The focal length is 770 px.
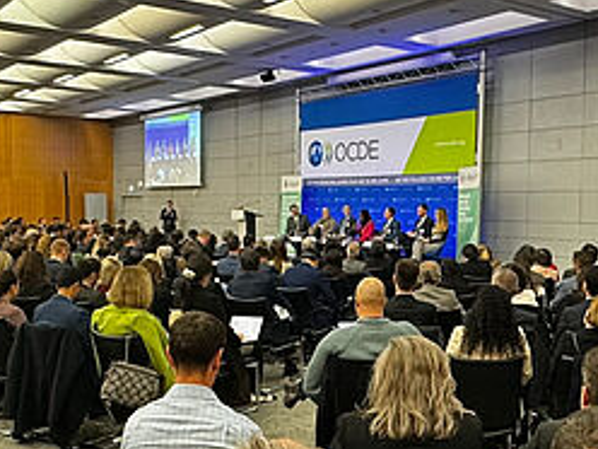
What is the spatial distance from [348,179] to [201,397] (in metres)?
13.7

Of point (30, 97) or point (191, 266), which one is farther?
point (30, 97)

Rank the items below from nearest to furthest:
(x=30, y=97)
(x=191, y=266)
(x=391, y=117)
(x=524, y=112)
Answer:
(x=191, y=266) → (x=524, y=112) → (x=391, y=117) → (x=30, y=97)

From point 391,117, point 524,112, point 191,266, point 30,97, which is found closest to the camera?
point 191,266

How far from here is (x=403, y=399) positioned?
2522 millimetres

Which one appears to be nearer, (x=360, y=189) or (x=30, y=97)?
(x=360, y=189)

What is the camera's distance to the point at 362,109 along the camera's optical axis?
16.0 meters

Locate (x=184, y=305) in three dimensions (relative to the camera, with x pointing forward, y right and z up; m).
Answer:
(6.22, -0.90, -0.66)

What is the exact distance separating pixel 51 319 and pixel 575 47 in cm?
953

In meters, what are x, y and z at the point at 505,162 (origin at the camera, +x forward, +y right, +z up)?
(13.13, 3.55, 1.03)

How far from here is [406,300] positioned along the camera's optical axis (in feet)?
19.0

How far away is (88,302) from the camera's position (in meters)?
5.99

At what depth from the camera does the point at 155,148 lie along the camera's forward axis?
75.7ft

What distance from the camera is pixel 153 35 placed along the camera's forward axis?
13.0m

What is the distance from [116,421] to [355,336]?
8.48 ft

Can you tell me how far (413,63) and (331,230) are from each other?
12.1 ft

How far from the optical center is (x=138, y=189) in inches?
951

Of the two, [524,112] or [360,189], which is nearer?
[524,112]

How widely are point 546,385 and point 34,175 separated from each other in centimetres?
2191

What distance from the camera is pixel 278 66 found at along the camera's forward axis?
1544cm

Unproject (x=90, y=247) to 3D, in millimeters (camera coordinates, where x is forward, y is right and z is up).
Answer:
(11797, -3103, -366)

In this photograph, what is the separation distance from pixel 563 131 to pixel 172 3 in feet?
20.5

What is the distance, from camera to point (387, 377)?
8.49ft
